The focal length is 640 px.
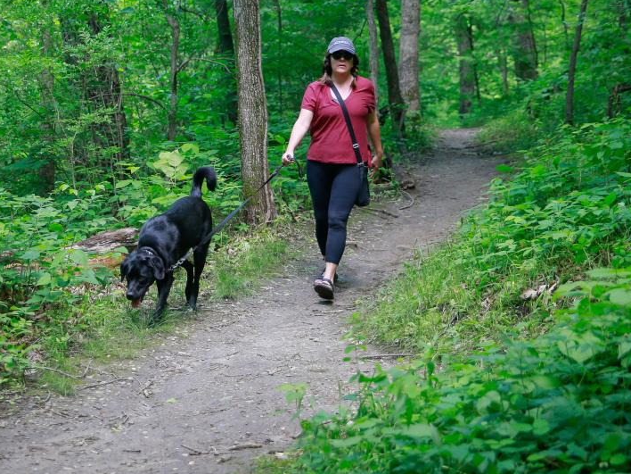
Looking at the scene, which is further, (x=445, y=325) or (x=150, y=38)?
(x=150, y=38)

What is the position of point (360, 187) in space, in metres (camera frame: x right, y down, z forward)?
(0.41, -0.48, 6.24)

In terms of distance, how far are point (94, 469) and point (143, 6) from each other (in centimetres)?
723

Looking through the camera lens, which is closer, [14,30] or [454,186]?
[14,30]

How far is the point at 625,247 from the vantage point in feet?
15.4

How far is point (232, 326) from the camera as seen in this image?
594 centimetres

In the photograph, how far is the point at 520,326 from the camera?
422cm

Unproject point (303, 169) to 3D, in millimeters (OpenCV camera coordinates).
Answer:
(-215, -1139, 10798)

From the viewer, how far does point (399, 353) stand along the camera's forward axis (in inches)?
186

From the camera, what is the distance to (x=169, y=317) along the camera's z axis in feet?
19.7

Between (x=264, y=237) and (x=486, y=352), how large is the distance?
180 inches

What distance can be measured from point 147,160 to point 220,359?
4.62 m

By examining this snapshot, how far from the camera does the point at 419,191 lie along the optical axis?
10.9 meters

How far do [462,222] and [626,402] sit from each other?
172 inches

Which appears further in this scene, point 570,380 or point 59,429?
point 59,429

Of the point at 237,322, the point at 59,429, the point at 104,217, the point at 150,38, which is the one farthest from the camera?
the point at 150,38

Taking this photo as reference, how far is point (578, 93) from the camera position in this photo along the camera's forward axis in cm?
1315

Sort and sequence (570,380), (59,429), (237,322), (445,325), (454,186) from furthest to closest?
(454,186) → (237,322) → (445,325) → (59,429) → (570,380)

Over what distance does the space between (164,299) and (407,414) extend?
330 centimetres

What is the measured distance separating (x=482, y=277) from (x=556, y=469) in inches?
105

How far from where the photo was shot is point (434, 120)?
2343 cm

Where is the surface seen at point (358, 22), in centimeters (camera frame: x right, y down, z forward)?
(93, -464, 1389)

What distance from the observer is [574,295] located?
4.26 m
